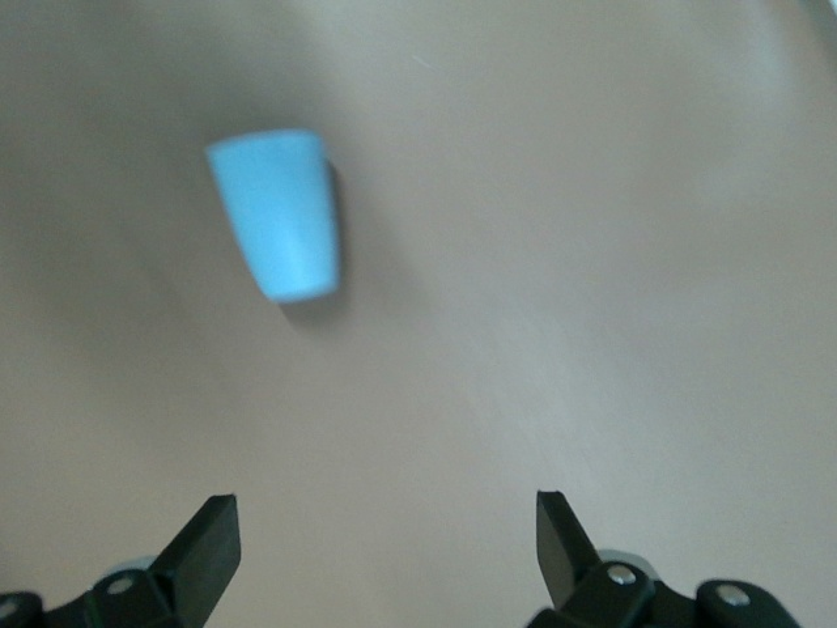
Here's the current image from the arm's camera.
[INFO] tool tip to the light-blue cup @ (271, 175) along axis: 17.4cm.
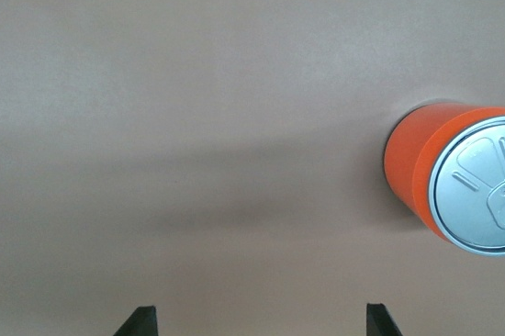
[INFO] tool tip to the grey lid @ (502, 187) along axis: 23.2cm.
